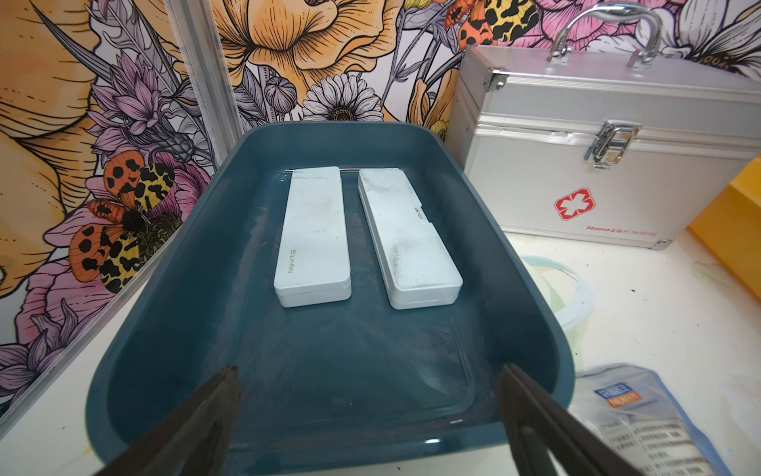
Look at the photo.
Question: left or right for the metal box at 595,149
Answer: right

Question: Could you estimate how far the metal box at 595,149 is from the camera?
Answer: roughly 0.249 m

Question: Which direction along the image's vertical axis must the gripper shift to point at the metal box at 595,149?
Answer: up

